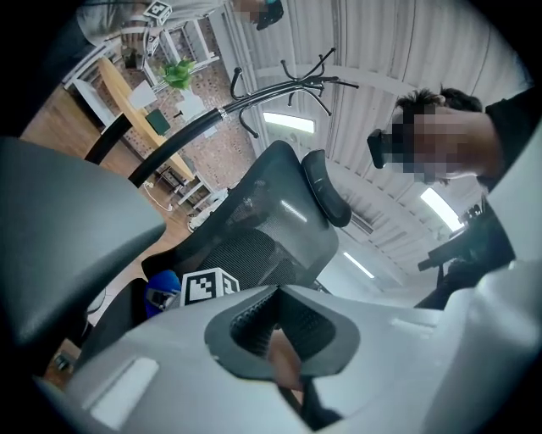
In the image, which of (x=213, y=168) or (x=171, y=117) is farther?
(x=213, y=168)

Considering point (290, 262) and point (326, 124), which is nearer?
point (290, 262)

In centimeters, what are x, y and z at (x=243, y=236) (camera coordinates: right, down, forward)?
(-7.1, 4.1, 28.7)

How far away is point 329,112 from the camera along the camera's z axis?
19.79 inches

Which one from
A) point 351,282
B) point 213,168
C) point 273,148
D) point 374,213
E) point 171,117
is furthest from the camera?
point 351,282

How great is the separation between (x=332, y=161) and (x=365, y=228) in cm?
150.4

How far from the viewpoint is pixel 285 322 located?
0.089m

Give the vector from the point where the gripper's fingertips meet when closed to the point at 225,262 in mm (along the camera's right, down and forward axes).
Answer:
(-116, 42, 155)

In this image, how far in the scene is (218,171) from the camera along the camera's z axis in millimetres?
2873

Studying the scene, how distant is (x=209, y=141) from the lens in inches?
90.81

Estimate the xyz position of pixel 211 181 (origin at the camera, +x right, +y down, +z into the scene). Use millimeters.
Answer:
(-1544, -917, 2886)

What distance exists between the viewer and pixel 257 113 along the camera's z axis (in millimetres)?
2227

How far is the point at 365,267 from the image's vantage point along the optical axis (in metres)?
2.996

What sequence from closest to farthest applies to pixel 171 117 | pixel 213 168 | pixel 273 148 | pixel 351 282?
pixel 273 148 < pixel 171 117 < pixel 213 168 < pixel 351 282

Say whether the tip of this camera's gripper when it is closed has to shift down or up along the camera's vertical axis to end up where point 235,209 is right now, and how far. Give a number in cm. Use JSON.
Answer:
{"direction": "up", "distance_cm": 7.4}

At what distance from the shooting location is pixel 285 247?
368mm

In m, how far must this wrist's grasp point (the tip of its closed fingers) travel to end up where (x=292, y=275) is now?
0.309

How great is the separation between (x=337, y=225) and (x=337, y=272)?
12.802 feet

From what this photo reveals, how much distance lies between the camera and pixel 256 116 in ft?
7.593

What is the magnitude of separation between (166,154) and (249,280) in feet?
1.413

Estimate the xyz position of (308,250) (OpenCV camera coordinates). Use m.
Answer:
(0.119, 0.109, 0.430)

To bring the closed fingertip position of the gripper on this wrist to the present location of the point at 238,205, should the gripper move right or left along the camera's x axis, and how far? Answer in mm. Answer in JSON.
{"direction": "left", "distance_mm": 88}

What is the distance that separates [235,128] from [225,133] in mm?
270

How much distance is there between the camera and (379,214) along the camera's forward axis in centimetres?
207.6

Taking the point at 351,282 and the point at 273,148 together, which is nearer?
the point at 273,148

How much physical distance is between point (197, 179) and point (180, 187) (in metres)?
0.428

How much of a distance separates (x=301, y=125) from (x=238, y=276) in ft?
6.590
